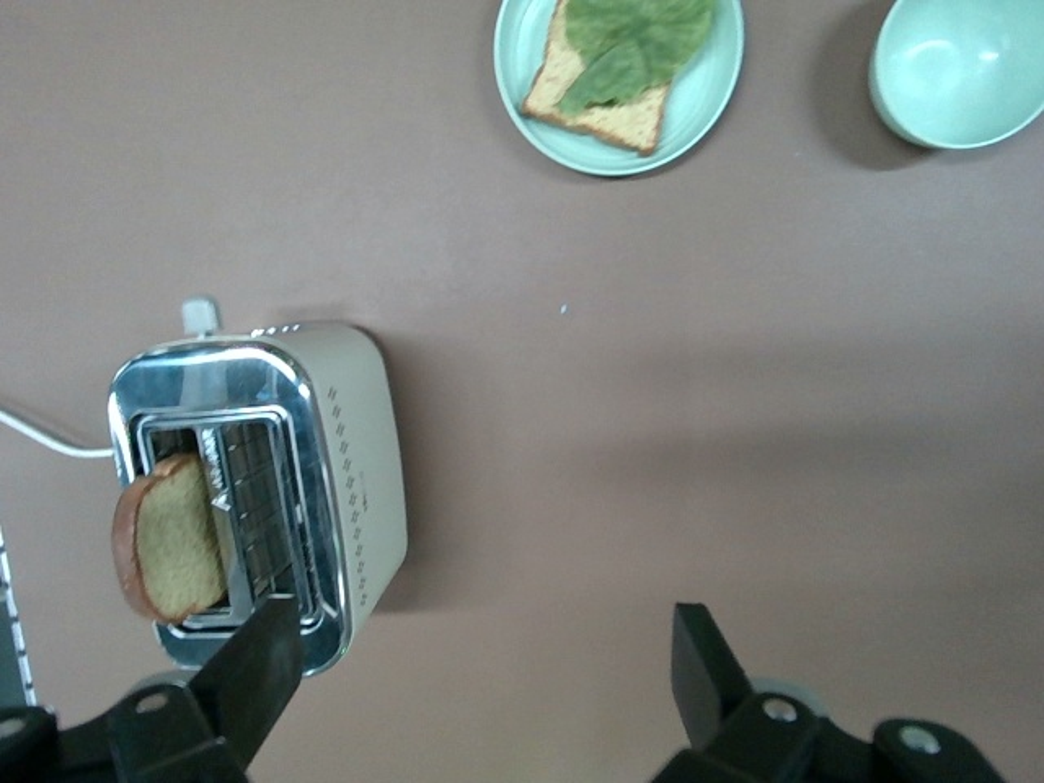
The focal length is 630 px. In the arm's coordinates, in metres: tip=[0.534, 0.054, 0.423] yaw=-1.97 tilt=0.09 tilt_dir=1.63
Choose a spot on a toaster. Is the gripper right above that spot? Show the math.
Toaster: pixel (284, 411)
Going straight down, the gripper lands at: (555, 405)
Offset right in the picture ≈ -0.172 m
Offset up in the picture ≈ 0.023 m
Picture right, in the arm's axes = (cos(yaw), sin(yaw)) = (cos(-1.97), sin(-1.97)) = (-0.389, -0.921)
Picture up, in the arm's axes = (-sin(yaw), cos(yaw)) = (0.921, -0.389)
Move = offset right × picture right + offset up × picture up = -0.172 × (-0.389, -0.921) + 0.023 × (0.921, -0.389) = (0.088, 0.149) m
Goal = tip + move = (0.534, 0.054) + (0.088, 0.149) = (0.622, 0.203) m
Distance to move = √(0.088² + 0.149²) = 0.173 m
Lined up (within 0.02 m)? 0.173 ≥ 0.02, so no
